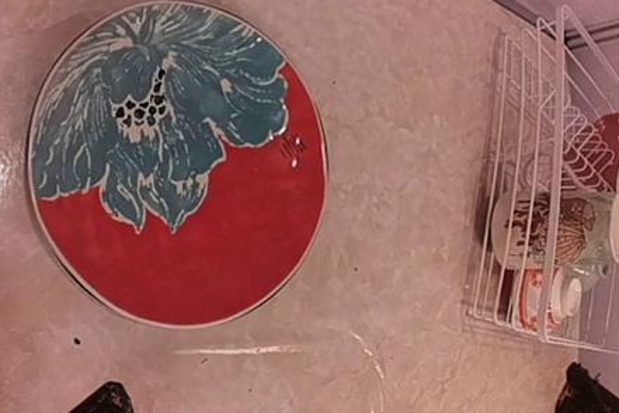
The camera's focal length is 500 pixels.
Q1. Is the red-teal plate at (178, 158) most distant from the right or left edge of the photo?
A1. right

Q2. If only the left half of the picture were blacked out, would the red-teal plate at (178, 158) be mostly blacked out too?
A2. yes

